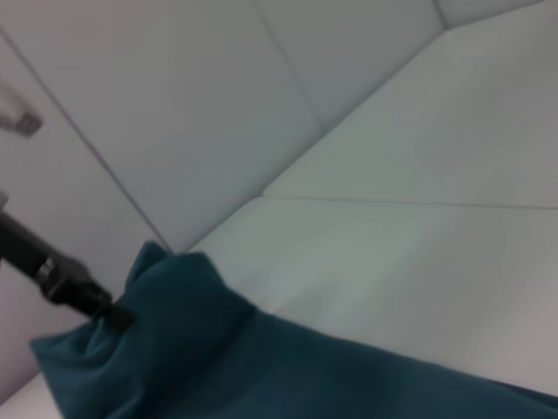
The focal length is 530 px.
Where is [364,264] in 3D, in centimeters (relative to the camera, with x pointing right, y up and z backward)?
(8.4, -5.5, -54.8)

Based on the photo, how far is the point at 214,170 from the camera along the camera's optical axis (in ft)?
3.011

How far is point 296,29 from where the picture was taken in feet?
3.191

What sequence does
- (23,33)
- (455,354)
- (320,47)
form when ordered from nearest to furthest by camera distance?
(455,354) → (23,33) → (320,47)

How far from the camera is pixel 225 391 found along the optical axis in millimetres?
474

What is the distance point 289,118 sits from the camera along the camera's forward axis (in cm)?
98.6

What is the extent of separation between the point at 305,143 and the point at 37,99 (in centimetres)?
46.5

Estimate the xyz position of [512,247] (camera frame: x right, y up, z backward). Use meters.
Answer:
(0.192, -0.030, -0.449)

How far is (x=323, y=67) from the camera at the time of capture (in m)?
1.013

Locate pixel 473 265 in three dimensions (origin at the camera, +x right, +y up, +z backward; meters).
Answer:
(0.163, -0.046, -0.456)

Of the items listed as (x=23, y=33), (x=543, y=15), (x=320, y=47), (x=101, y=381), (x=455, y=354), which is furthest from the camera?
(x=320, y=47)

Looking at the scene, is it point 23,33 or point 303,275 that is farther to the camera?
point 23,33

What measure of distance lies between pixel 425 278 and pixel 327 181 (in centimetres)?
34.7

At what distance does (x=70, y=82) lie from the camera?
782 mm

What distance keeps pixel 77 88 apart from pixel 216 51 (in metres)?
0.238

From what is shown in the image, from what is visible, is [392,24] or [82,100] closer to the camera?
[82,100]

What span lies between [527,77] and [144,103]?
563 mm

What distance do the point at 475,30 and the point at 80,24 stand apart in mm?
713

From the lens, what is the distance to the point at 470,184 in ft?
1.869

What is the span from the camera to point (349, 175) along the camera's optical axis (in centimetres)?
77.5

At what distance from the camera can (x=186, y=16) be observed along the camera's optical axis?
863 millimetres

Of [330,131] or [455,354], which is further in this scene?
[330,131]

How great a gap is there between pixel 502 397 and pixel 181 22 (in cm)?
74.2
